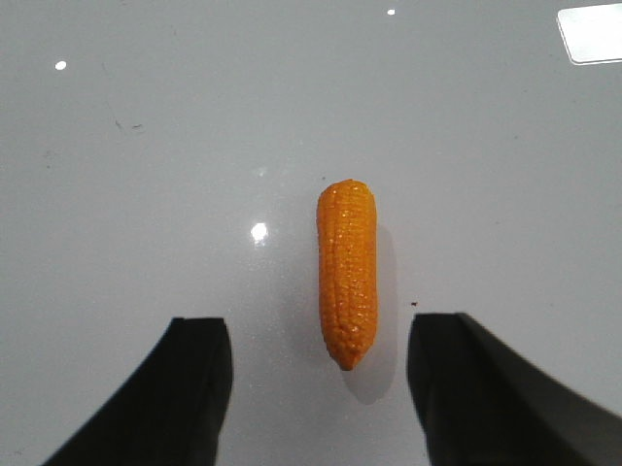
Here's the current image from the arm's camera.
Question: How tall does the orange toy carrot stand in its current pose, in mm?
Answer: 46mm

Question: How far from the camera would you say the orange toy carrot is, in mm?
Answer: 337mm

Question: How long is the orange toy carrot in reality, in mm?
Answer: 133mm

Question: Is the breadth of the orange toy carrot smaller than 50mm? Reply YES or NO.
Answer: YES

